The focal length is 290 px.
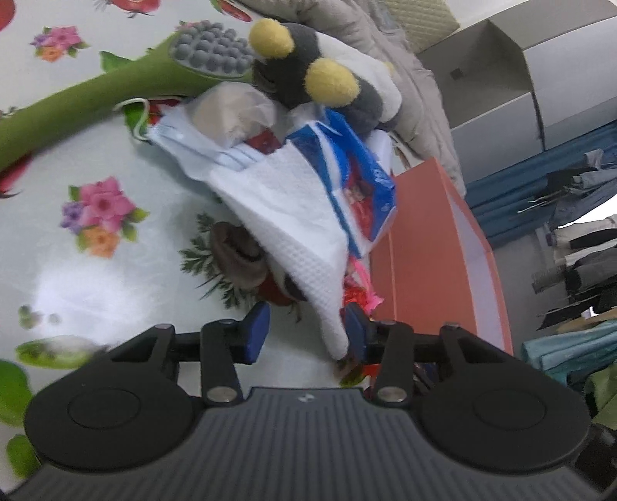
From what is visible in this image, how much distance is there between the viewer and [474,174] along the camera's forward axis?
2.166 meters

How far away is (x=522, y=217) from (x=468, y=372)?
98.08 inches

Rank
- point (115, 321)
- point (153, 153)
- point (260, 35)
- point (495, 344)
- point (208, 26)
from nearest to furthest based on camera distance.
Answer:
point (115, 321)
point (153, 153)
point (208, 26)
point (260, 35)
point (495, 344)

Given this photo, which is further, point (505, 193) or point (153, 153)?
point (505, 193)

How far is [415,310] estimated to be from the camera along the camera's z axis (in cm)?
28.9

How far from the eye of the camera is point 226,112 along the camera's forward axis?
0.206 m

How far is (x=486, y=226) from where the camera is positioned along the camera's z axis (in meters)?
2.102

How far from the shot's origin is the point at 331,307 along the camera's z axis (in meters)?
0.197

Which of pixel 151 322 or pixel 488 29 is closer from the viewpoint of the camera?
pixel 151 322

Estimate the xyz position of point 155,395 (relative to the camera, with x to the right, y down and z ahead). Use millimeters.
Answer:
(-36, 36, 53)

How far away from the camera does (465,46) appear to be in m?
1.505

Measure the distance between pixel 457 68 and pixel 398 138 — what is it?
1720mm

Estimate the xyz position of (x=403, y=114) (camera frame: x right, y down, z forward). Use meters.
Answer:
(0.234, -0.309, 0.628)

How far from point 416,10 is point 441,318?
6.445ft

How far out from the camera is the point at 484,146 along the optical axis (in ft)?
6.077

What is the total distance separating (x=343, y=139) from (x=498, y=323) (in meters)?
0.461

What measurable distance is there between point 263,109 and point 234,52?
0.267 feet

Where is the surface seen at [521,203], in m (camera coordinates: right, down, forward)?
(1.698, -0.303, 1.817)

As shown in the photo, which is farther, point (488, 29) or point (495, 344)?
point (488, 29)

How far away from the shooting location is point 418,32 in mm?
1453

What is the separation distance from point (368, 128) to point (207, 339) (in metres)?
0.319

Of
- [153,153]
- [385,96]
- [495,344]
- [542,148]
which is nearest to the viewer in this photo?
[153,153]

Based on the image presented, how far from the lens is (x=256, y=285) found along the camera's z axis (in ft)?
0.740
